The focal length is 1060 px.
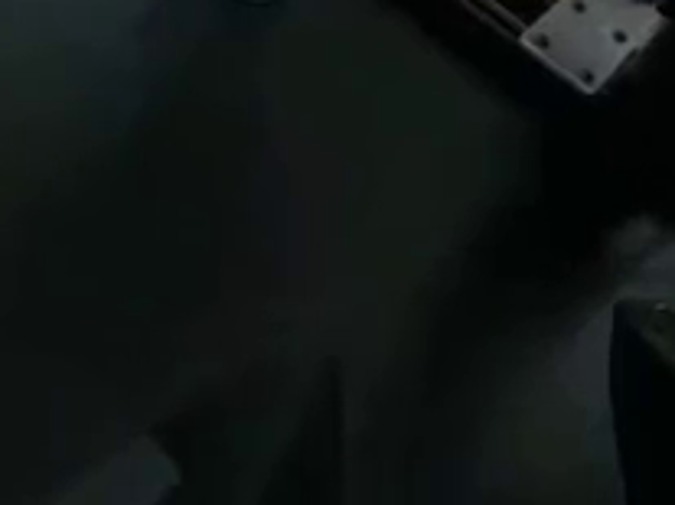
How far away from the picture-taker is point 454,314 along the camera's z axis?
1.492 feet

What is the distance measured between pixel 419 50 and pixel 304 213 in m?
0.144

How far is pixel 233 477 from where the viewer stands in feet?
0.231

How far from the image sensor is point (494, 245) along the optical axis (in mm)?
487

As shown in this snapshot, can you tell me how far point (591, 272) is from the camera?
50.0 cm

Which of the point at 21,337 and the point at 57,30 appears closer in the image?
the point at 21,337

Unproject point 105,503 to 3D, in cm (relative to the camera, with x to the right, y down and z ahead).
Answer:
(-1.4, 1.5, 6.8)

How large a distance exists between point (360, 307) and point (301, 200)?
0.057m

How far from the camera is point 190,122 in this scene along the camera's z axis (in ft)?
1.534

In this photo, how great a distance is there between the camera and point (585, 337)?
473 millimetres

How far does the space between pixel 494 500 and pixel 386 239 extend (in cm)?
12.3

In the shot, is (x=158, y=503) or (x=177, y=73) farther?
(x=177, y=73)

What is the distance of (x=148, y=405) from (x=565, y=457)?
0.169 m

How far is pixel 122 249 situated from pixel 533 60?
0.831ft

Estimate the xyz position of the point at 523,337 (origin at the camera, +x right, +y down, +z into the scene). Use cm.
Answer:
(8.1, 3.6, 46.1)

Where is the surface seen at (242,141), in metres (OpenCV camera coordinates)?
(-0.042, -0.050, 0.472)

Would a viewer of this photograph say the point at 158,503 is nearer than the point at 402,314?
Yes

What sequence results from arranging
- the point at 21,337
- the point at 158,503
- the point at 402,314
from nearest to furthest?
the point at 158,503
the point at 21,337
the point at 402,314

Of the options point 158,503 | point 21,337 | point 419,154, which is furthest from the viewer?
point 419,154

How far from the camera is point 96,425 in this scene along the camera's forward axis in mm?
370

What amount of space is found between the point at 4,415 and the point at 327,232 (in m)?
0.157

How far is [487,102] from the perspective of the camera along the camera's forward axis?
0.549 meters

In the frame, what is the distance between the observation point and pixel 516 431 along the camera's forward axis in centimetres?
42.9
